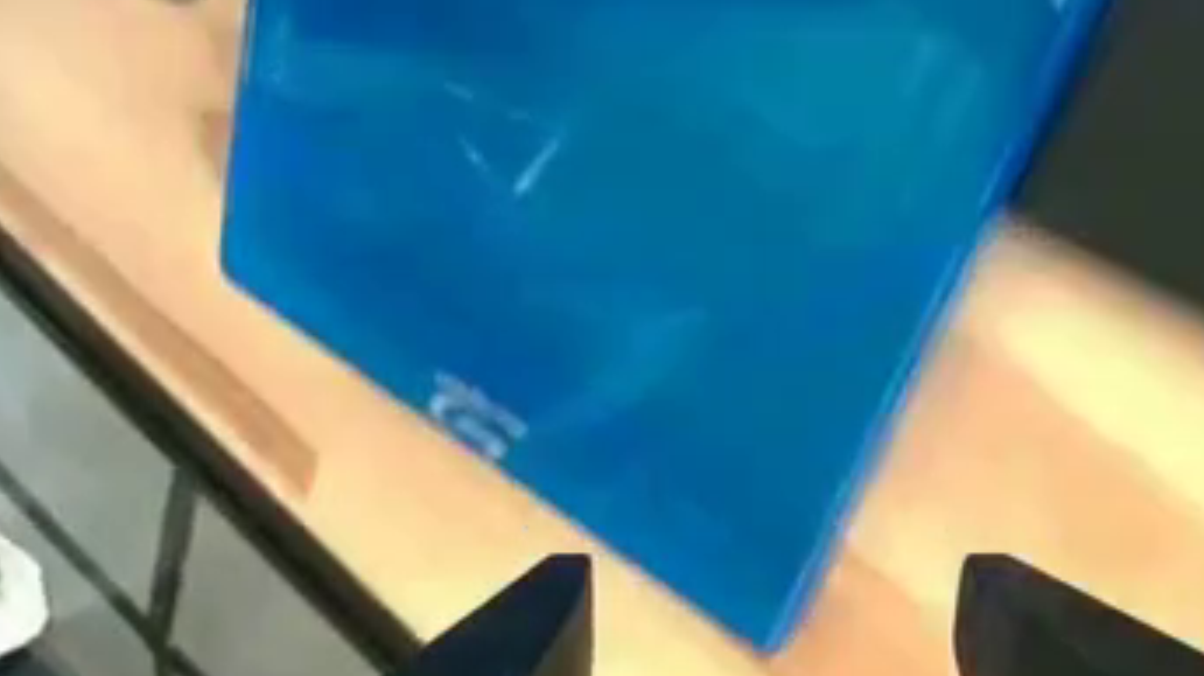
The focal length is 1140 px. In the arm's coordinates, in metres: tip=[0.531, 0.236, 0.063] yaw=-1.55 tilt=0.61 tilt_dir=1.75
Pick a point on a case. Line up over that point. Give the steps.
Case: pixel (666, 183)
Going straight down, the gripper lands at: (1021, 414)
Offset right in the image ≈ -0.058 m
Offset up in the image ≈ 0.023 m
Image right, in the arm's axes = (cos(yaw), sin(yaw)) = (cos(-1.55), sin(-1.55)) = (0.021, -1.000)
Image up, in the arm's axes = (-sin(yaw), cos(yaw)) = (1.000, 0.021)
Move = offset right * image right + offset up * image up = -0.058 * (0.021, -1.000) + 0.023 * (1.000, 0.021) = (0.022, 0.058) m
Target = tip + move = (0.531, 0.236) + (0.022, 0.058) = (0.553, 0.294) m
Length of the move = sqrt(0.022^2 + 0.058^2) = 0.062 m
Lined up to begin with (within 0.02 m)? 0.062 >= 0.02, so no
